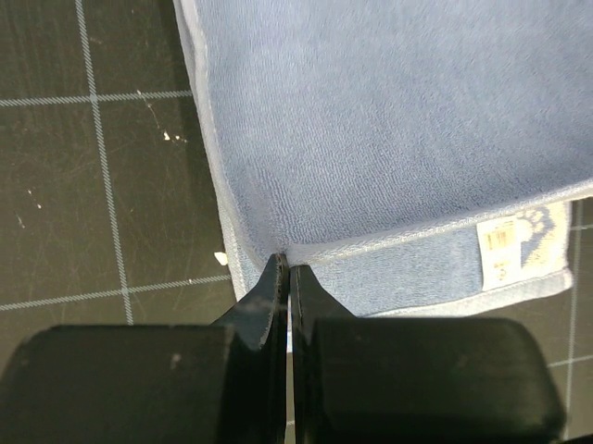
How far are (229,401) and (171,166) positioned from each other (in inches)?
7.41

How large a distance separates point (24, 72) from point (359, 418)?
9.16 inches

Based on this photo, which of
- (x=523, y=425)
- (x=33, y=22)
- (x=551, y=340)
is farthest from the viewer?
(x=551, y=340)

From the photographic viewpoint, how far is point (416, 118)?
21.0cm

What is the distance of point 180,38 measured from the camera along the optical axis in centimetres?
19.7

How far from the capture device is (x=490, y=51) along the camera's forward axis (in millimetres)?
222

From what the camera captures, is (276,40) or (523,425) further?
(276,40)

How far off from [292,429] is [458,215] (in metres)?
0.180

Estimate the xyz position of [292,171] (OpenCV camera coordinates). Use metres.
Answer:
(-0.003, -0.027, 0.188)

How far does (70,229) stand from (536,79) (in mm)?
294

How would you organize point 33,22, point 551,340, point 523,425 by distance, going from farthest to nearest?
point 551,340 > point 33,22 > point 523,425

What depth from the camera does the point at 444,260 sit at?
9.72 inches

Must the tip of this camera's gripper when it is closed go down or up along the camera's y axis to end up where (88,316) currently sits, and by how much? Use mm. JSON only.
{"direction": "down", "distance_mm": 36}

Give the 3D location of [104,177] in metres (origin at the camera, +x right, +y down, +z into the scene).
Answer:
(-0.107, -0.026, 0.200)

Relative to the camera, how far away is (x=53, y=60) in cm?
18.7

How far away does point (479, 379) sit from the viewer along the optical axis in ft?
0.102

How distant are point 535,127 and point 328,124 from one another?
13.2cm

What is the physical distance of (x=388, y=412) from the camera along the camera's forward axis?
2.9 cm

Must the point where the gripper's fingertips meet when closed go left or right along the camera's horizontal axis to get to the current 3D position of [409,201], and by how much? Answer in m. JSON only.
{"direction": "right", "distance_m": 0.062}

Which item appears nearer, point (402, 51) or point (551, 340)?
point (402, 51)

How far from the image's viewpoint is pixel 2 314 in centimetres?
20.0

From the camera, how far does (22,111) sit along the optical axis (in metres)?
0.187

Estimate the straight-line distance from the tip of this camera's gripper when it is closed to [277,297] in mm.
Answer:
49

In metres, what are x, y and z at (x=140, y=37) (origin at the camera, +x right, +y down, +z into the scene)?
(-0.084, -0.100, 0.193)

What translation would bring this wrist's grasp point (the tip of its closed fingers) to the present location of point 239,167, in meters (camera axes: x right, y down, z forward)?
(-0.026, -0.047, 0.037)

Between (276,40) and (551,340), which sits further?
(551,340)

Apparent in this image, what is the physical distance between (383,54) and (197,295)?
180mm
